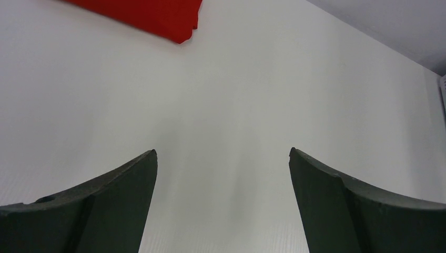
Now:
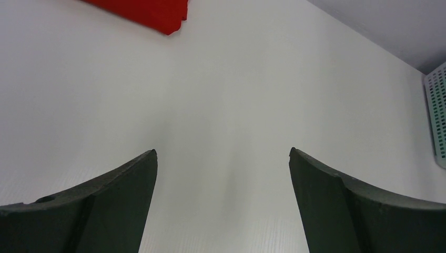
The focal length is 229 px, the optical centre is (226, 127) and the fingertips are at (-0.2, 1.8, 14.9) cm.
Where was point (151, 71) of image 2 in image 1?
[163, 79]
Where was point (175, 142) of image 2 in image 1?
[182, 145]
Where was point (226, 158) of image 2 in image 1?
[233, 160]
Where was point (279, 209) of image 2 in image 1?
[289, 212]
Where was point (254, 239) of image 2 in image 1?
[264, 241]
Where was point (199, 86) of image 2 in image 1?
[208, 91]
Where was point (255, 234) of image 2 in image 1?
[266, 237]
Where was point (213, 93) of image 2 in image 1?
[222, 98]
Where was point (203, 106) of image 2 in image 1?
[211, 110]
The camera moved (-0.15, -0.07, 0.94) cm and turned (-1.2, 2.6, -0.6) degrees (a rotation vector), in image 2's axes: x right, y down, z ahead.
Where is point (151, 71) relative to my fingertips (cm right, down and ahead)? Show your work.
Match in image 1: (163, 79)
Lens distortion: small
Without the rotation = (163, 79) rotated by (1.2, -2.6, 0.6) degrees = (152, 73)
Parallax in y = 73 - 71 = 2 px, too small to triangulate
Depth ≈ 33.2 cm
Right of the camera = (x - centre x) × depth / focal length = (151 - 226) × 33.2 / 229 = -10.9 cm
Down from the camera = (y - centre y) × depth / focal length = (71 - 127) × 33.2 / 229 = -8.1 cm
Offset = (right, down, depth) - fingertips = (-10.9, -8.1, 33.2) - (-0.2, 1.8, 14.9) = (-10.7, -9.9, 18.3) cm
Between the fingers? no
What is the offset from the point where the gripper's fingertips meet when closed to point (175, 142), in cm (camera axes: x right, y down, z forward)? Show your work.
Match in image 1: (182, 145)
Lens distortion: small
Without the rotation = (182, 145) rotated by (1.2, -2.6, 0.6) degrees = (171, 140)
Parallax in x = 171 - 175 = -4 px, too small to triangulate
Depth ≈ 31.4 cm
Right of the camera = (x - centre x) × depth / focal length = (175 - 226) × 31.4 / 229 = -7.0 cm
Down from the camera = (y - centre y) × depth / focal length = (142 - 127) × 31.4 / 229 = 2.1 cm
Offset = (right, down, depth) - fingertips = (-7.0, 2.1, 31.4) - (-0.2, 1.8, 14.9) = (-6.8, 0.3, 16.5) cm
Between the fingers? no
